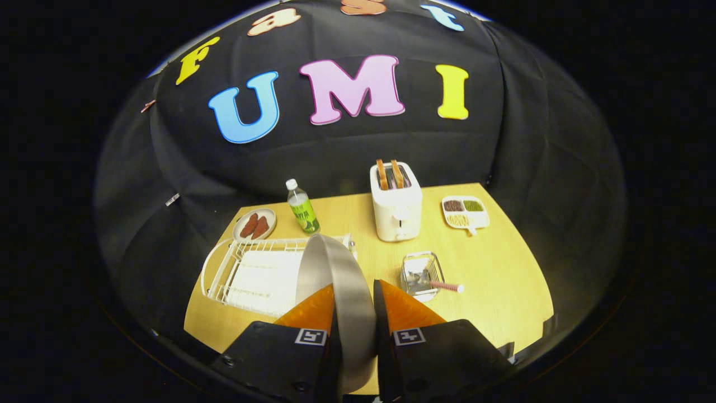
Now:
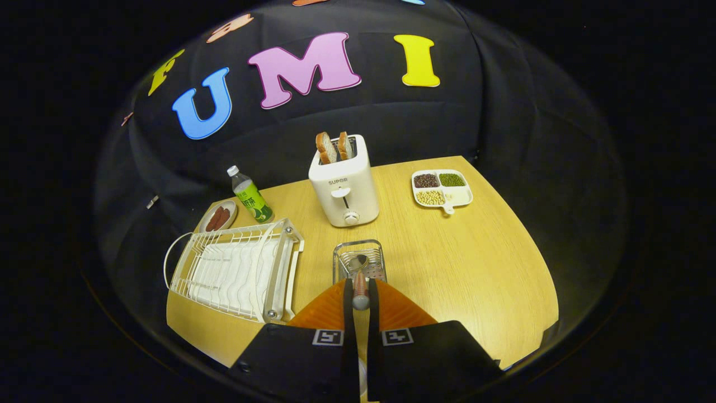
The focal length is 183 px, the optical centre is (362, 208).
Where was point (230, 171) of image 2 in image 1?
[290, 185]
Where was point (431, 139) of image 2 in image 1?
[454, 166]
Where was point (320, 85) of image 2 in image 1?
[368, 109]
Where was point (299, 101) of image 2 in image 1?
[346, 121]
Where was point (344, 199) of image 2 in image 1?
[400, 220]
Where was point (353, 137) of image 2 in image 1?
[401, 165]
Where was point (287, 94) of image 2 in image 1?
[337, 113]
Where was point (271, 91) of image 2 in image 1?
[322, 107]
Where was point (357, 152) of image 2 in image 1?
[410, 181]
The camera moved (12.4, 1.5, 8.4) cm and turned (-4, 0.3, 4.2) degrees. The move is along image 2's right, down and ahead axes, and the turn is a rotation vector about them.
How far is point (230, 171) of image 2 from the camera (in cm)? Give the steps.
Match in image 1: (290, 185)
Lens distortion: too large to triangulate
Depth ≈ 35.4 cm
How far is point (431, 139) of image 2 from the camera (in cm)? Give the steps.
Match in image 1: (454, 166)
Lens distortion: too large to triangulate
Depth ≈ 66.0 cm
